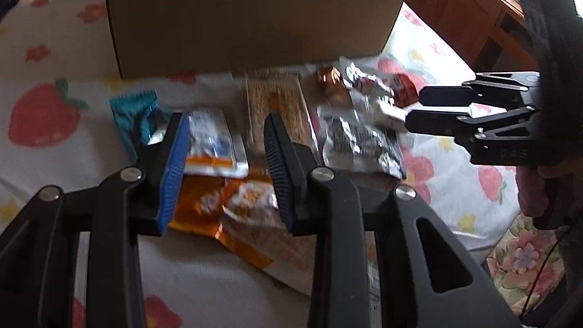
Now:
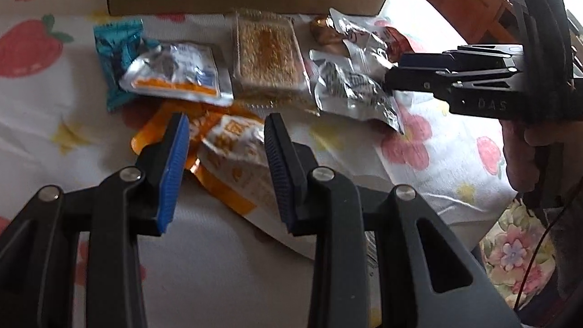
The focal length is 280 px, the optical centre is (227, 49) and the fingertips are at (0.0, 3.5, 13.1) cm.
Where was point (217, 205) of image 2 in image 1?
[239, 261]
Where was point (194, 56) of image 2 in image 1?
[209, 124]
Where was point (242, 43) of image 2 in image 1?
[253, 108]
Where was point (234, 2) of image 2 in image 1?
[242, 58]
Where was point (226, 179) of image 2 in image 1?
[246, 239]
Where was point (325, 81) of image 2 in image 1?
[332, 139]
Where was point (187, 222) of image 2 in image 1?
[213, 278]
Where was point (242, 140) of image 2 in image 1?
[258, 207]
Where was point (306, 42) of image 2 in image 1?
[313, 96]
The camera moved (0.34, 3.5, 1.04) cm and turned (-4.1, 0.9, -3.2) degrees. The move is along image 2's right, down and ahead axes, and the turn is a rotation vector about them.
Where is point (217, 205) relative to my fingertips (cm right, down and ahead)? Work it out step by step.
Match in image 1: (239, 261)
Lens distortion: too large to triangulate
Depth ≈ 12.9 cm
Right of the camera ≈ -0.5 cm
Down from the camera ≈ 8.1 cm
Offset = (right, down, depth) − fingertips = (-0.5, 8.1, 12.9) − (0.0, 3.5, 13.1) = (-0.5, 4.6, -0.2) cm
Between the fingers? no
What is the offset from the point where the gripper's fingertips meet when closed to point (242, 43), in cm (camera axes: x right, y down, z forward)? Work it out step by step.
Match in image 1: (253, 108)
Lens distortion: small
Without the rotation = (253, 108) rotated by (4.1, -0.9, 3.2) degrees = (246, 89)
Shift in y = 89 − 43 = 46 px
Pixels from centre = 89 − 49 = 40 px
Depth = (focal length × move down − pixels from centre × move ahead) ÷ shift = (280 × 3.5 − 40 × 1.04) ÷ 46 = (980 − 41.6) ÷ 46 = 938.4 ÷ 46 = 20.4 cm
Right of the camera = (x − centre x) × depth ÷ focal length = (242 − 227) × 20.4 ÷ 280 = 1.1 cm
Down from the camera = (y − centre y) × depth ÷ focal length = (43 − 49) × 20.4 ÷ 280 = -0.4 cm
Offset = (right, down, depth) − fingertips = (1.1, -0.4, 20.4) − (0.0, 3.5, 13.1) = (1.1, -3.9, 7.3) cm
Between the fingers? no
